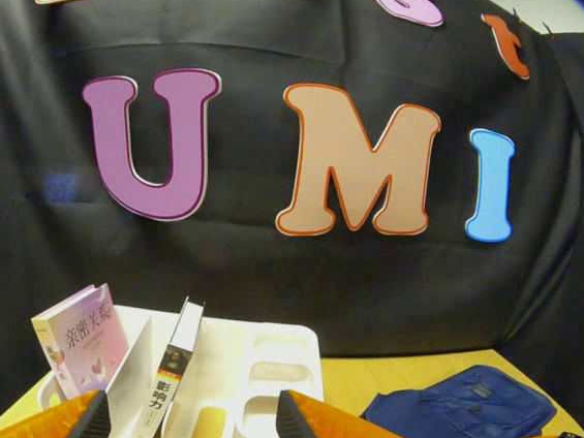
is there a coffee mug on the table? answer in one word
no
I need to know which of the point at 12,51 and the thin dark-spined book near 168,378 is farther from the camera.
the point at 12,51
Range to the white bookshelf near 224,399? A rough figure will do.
0.49 m
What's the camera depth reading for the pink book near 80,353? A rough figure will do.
0.32 m
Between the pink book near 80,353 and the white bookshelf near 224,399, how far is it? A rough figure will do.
0.28 m
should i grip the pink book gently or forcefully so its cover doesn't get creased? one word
gently
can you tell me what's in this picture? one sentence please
a white plastic holder with two books in it sits on a yellowish table next to a dark blue fabric item, in front of a black cloth with big colorful letters on it.
